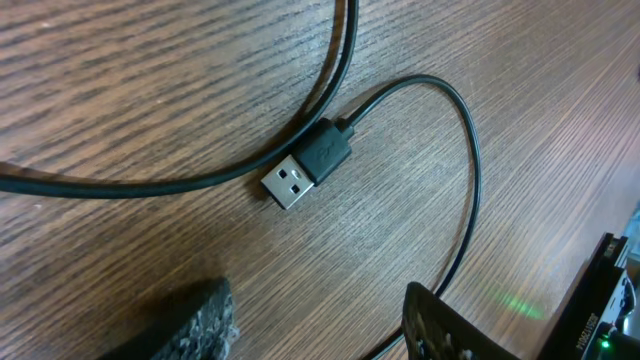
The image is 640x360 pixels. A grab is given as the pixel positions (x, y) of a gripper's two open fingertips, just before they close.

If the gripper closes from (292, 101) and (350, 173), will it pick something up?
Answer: Yes

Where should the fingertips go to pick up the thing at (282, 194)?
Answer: [[300, 230], [321, 93]]

